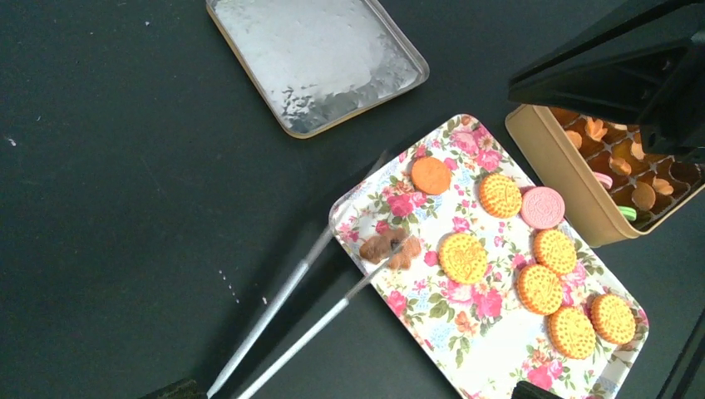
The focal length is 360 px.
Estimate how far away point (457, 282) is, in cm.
32.8
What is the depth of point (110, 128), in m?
0.297
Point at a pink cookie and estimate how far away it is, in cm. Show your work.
Position in the image: (542, 201)
Edge pixels: (521, 208), (564, 208)
Apparent size = 564 - 521 = 43 px
True size ~ 4.5 cm
Distance = focal length * true size / apparent size = 360 * 4.5 / 43 = 37.7 cm
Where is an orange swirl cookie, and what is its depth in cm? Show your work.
Position in the image: (461, 253)
Edge pixels: (450, 237), (477, 280)
Apparent size = sqrt((477 - 450)**2 + (280 - 237)**2) = 51 px
True size ~ 4.7 cm
Distance = focal length * true size / apparent size = 360 * 4.7 / 51 = 33.2 cm
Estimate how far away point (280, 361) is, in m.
0.274
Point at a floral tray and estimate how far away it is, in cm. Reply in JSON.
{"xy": [480, 337], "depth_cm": 32.2}
